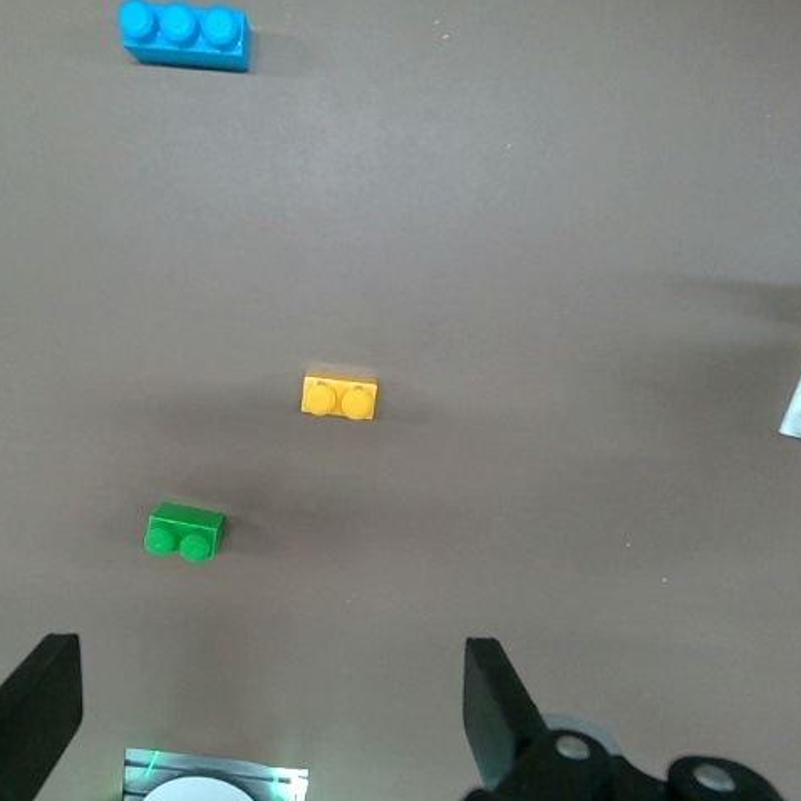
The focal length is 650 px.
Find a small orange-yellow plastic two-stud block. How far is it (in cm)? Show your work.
Location: (332, 394)
Edge pixels: (304, 392), (374, 400)
Span in pixels = √((374 - 304)² + (400 - 392)²) = 70 px
Actual span ≈ 6.0 cm
Depth = focal length · actual span / span in pixels = 650 · 6.0 / 70 = 55.7 cm
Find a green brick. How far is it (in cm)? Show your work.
Location: (180, 528)
Edge pixels: (150, 527), (219, 539)
Span in pixels = √((219 - 150)² + (539 - 527)²) = 70 px
Actual span ≈ 6.4 cm
Depth = focal length · actual span / span in pixels = 650 · 6.4 / 70 = 59.4 cm
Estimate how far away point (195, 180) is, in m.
0.56
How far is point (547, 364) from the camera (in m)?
0.59
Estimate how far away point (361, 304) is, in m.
0.58
